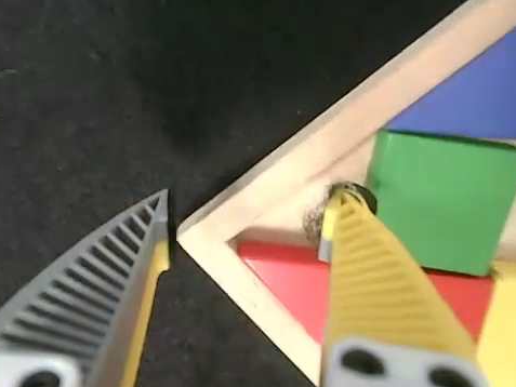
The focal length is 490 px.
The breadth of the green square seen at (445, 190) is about 3.4 centimeters.
